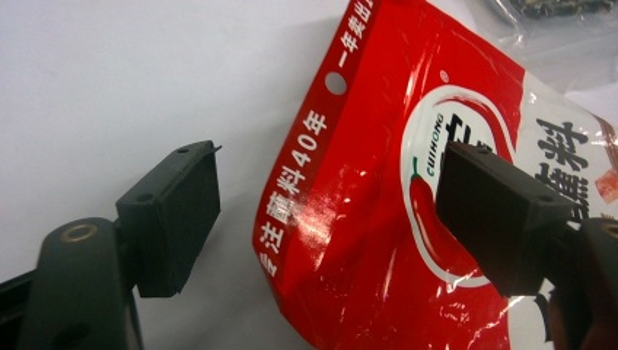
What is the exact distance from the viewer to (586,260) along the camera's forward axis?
61mm

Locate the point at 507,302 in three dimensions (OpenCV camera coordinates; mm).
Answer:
(69, 44, 109)

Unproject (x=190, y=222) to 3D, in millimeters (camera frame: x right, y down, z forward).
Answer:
(-31, 12, 82)

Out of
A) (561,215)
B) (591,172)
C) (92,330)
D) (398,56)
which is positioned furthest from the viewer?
(591,172)

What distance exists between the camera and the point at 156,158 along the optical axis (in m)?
0.110

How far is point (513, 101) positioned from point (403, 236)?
10.0cm

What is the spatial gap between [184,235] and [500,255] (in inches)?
3.17

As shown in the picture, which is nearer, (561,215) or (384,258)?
(561,215)

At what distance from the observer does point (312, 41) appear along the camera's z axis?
0.498 ft

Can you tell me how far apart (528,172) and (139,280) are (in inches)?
6.17

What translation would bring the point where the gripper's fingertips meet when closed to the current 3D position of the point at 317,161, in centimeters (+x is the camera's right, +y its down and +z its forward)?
(-0.2, 0.0, -1.1)

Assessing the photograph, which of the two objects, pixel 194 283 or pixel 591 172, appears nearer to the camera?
pixel 194 283

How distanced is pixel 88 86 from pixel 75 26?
0.030m

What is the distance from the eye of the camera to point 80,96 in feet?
0.369

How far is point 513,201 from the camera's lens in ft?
0.248

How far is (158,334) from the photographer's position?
90 millimetres

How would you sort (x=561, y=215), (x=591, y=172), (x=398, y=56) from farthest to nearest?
(x=591, y=172), (x=398, y=56), (x=561, y=215)

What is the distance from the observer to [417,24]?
13.8cm

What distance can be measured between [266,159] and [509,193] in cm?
7.9

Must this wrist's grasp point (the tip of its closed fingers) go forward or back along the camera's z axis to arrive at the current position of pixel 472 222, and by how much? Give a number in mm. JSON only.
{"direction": "back", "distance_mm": 18}

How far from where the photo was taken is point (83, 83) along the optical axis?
0.115 meters

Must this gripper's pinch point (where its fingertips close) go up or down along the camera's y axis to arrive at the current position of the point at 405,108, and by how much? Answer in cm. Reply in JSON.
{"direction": "up", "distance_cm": 2.1}

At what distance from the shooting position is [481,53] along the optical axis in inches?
6.02

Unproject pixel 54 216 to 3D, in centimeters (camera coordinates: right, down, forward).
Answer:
(-7.7, 1.3, 9.5)

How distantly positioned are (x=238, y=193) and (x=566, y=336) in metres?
0.095

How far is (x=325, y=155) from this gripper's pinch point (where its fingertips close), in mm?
10
